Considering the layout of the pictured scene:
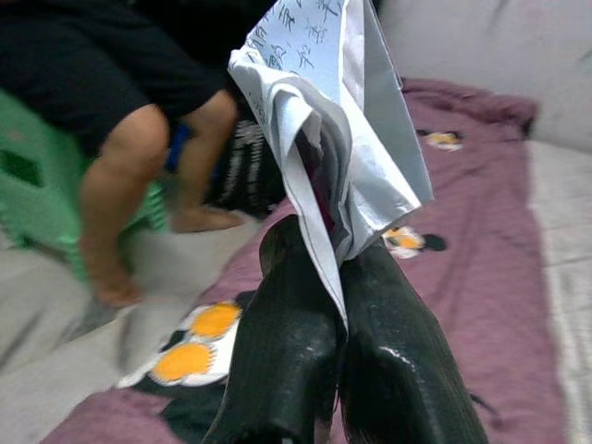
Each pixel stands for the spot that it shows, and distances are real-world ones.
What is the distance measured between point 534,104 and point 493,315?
2.584 ft

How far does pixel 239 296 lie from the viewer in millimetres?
509

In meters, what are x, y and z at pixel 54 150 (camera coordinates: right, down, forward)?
(-0.552, -0.158, 0.860)

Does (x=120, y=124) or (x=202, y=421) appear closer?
(x=202, y=421)

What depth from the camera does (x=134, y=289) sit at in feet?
3.296

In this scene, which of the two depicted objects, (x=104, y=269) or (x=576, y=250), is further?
(x=104, y=269)

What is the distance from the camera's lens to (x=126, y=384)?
41.7 cm

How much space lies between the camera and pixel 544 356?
47.8cm

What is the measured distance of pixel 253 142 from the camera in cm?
112.8

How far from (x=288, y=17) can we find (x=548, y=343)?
0.576m

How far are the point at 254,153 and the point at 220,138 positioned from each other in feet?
0.571

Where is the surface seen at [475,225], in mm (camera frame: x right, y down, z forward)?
(336, 12, 698)

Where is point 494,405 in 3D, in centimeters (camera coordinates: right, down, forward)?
(21.9, 20.4, 41.2)

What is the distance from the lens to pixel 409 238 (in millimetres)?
641

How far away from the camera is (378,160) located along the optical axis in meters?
0.064

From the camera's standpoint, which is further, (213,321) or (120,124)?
(120,124)

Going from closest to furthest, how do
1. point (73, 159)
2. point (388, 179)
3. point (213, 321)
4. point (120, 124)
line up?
point (388, 179) < point (213, 321) < point (120, 124) < point (73, 159)

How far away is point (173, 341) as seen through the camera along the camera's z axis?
467mm

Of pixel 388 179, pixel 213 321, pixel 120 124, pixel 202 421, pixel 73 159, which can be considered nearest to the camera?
pixel 388 179

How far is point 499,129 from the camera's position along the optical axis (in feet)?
3.484

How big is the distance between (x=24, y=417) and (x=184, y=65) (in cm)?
83.9

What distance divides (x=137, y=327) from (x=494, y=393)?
833 mm

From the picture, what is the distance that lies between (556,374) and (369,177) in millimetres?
542
